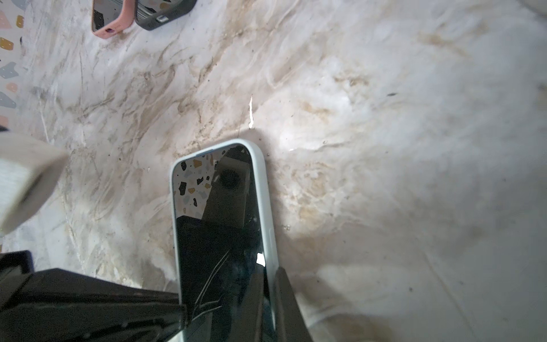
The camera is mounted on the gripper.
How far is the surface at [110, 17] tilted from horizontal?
3°
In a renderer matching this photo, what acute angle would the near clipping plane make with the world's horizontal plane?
27°
